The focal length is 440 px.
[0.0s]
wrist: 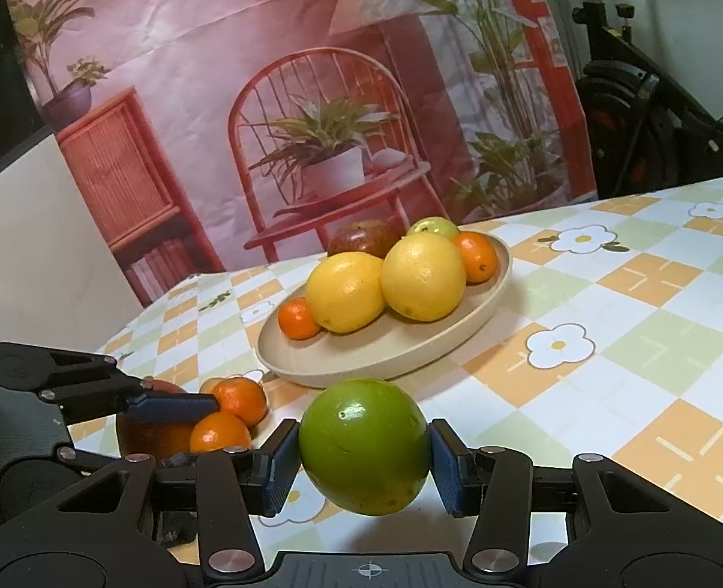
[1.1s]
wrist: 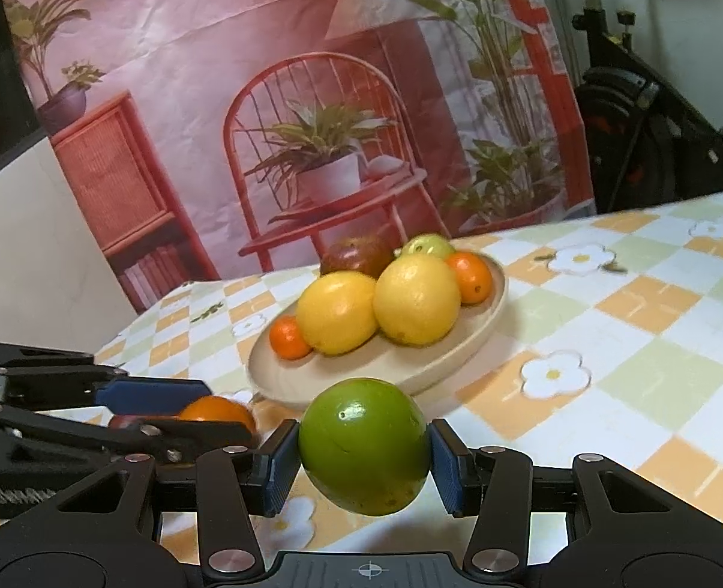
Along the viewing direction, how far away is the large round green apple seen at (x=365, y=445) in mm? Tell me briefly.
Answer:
Roughly 118 millimetres.
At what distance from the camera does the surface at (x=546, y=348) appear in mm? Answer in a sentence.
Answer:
The depth is 249 millimetres.
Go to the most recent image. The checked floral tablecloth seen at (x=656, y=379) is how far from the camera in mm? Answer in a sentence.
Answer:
It's 188 millimetres away.
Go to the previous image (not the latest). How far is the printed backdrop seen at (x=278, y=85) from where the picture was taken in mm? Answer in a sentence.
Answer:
It's about 885 millimetres away.
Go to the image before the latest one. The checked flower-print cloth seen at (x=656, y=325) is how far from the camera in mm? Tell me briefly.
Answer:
Roughly 209 millimetres.
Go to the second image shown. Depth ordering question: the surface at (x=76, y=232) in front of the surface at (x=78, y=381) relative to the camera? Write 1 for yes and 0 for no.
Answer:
0
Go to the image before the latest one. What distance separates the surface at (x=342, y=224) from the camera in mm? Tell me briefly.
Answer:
Estimated at 1022 millimetres.
